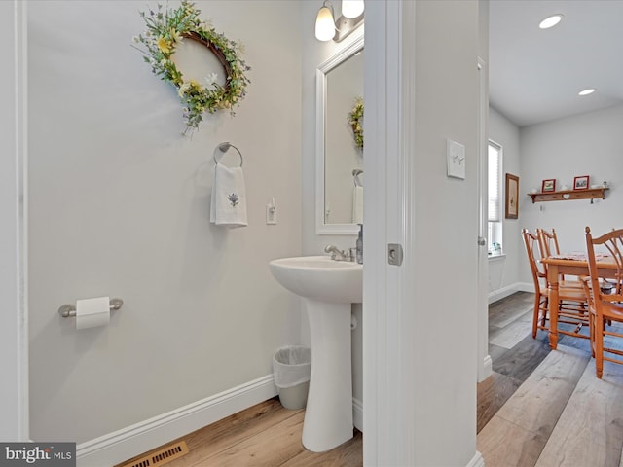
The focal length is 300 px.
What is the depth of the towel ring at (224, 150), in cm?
156.1
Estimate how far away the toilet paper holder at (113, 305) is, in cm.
115.0
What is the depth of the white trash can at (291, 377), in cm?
163.9
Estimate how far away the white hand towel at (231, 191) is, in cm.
149.1
